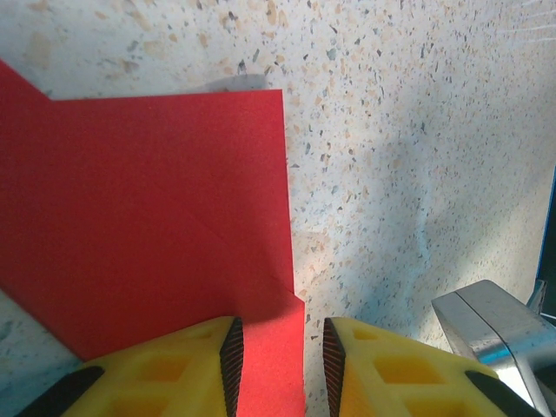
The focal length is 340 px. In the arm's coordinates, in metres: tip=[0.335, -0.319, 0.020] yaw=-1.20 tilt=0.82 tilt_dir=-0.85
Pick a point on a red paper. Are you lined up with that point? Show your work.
Red paper: pixel (145, 215)
Going straight down, the gripper lands at: (256, 317)
Offset right in the picture ≈ -0.031 m
Offset up in the picture ≈ 0.037 m
Picture right, in the arm's axes = (cos(yaw), sin(yaw)) = (cos(-1.20), sin(-1.20)) = (0.362, -0.932)
Picture up, in the arm's axes = (-sin(yaw), cos(yaw)) = (0.932, 0.362)
Move = offset right × picture right + offset up × picture up = -0.031 × (0.362, -0.932) + 0.037 × (0.932, 0.362) = (0.023, 0.042) m
New position = tip + move = (0.335, -0.319) + (0.023, 0.042) = (0.358, -0.277) m
Distance to move = √(0.023² + 0.042²) = 0.048 m
Lined up (within 0.02 m)? 0.048 ≥ 0.02, so no
